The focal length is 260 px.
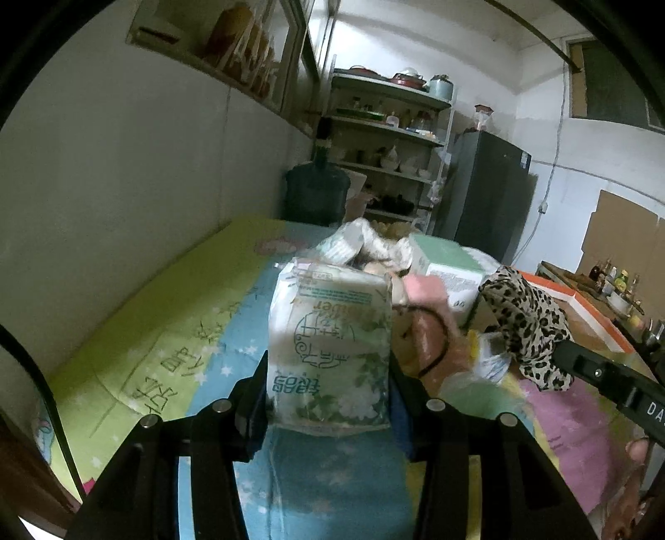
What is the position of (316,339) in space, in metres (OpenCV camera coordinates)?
(-0.005, 0.020, 0.101)

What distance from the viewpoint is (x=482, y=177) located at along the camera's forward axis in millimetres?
1562

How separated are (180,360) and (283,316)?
108 millimetres

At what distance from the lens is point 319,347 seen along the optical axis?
0.325ft

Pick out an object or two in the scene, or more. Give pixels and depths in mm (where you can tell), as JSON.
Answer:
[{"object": "black hair band", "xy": [428, 328]}, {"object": "colourful mat", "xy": [166, 332], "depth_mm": 175}]

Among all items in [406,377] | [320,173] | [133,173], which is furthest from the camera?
[320,173]

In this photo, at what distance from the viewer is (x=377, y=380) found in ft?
0.319

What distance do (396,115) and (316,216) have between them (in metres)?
1.618

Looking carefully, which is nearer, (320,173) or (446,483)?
(446,483)

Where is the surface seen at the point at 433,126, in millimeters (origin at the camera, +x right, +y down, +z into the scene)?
(899, -1426, 1754)

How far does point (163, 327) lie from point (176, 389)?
0.225 ft

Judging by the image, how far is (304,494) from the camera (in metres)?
0.095

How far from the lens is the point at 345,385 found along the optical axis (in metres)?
0.094

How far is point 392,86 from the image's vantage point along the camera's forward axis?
1.436 meters

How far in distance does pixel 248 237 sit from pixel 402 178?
1.990 meters

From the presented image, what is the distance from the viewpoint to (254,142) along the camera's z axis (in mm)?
501

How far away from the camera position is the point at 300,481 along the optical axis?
10.1 centimetres

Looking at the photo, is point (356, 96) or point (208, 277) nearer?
point (208, 277)
